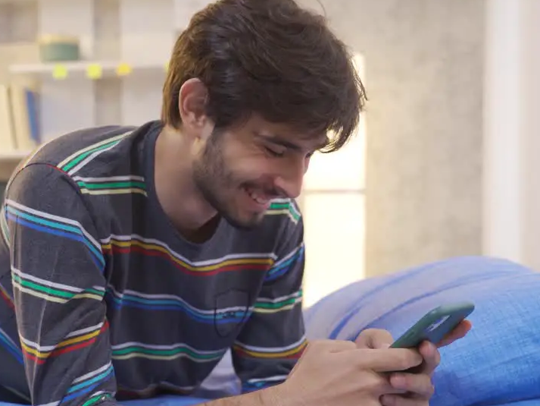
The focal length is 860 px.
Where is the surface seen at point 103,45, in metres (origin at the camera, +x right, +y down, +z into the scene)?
(-0.78, -0.74, 3.99)

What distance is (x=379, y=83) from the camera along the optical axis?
3.88 metres

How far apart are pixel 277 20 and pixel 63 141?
12.4 inches

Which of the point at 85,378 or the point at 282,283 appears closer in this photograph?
the point at 85,378

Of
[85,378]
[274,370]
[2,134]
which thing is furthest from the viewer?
[2,134]

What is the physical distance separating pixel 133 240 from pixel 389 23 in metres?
2.97

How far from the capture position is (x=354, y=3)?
3903 mm

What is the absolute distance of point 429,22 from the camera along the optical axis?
3.89 metres

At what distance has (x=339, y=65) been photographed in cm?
109

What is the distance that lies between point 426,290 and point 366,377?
0.47m

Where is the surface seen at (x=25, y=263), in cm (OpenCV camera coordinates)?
(-29, 7, 100)

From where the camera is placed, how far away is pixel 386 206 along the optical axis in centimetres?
388

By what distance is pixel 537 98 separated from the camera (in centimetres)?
259

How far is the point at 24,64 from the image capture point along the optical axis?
13.0ft

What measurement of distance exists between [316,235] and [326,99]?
2.37m

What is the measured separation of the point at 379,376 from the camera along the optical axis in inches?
35.9

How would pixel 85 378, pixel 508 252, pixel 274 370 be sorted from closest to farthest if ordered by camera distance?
pixel 85 378 → pixel 274 370 → pixel 508 252

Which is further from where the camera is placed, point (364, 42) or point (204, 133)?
point (364, 42)

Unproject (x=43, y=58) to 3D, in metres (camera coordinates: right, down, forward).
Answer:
(-1.01, -0.64, 3.78)

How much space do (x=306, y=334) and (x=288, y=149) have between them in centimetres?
62

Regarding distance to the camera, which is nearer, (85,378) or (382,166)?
(85,378)

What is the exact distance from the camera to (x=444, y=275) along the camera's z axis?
4.61 ft

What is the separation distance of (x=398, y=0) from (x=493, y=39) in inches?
22.5
